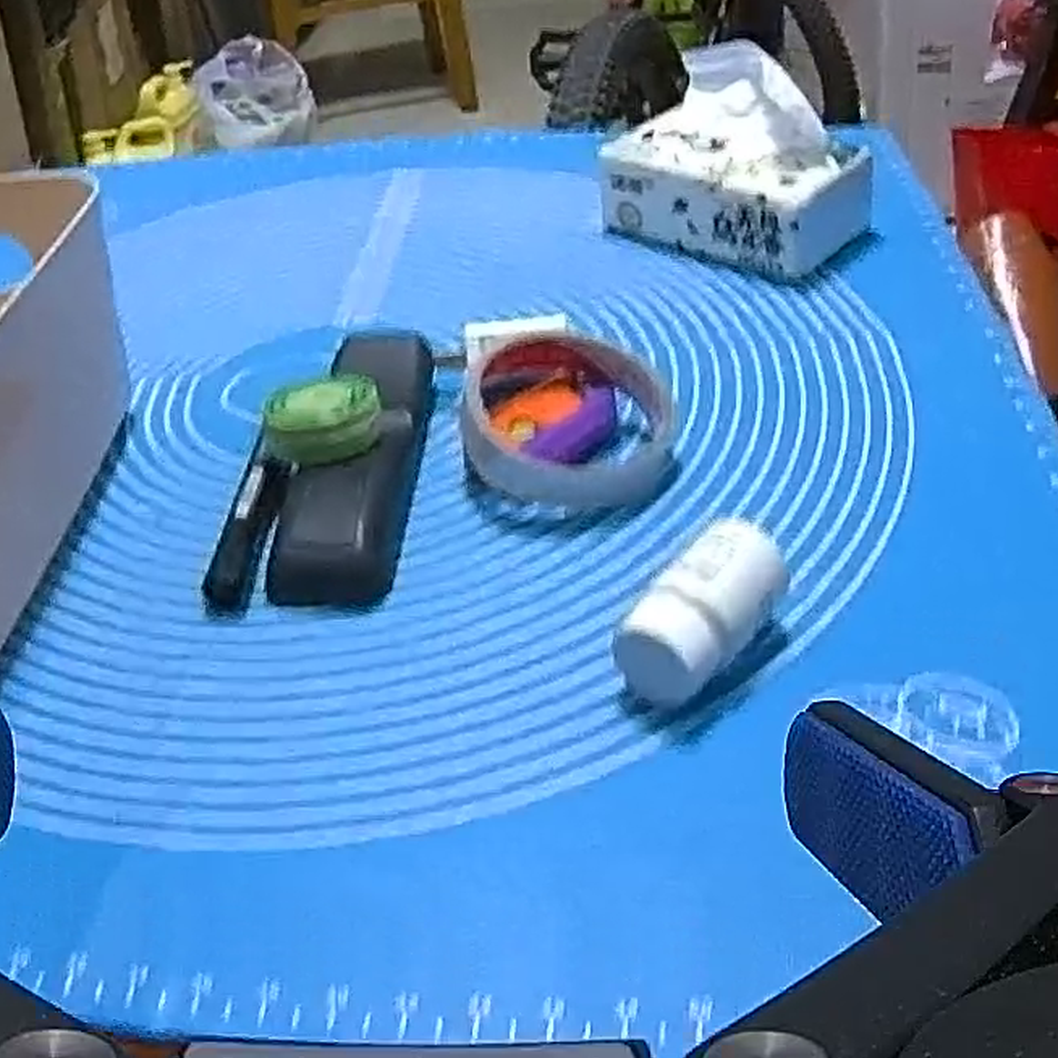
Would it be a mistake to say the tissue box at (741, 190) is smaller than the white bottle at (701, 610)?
yes

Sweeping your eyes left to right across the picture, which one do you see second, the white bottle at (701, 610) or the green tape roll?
the white bottle

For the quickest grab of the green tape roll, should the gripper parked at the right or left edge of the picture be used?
left

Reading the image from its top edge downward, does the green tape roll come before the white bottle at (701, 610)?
yes

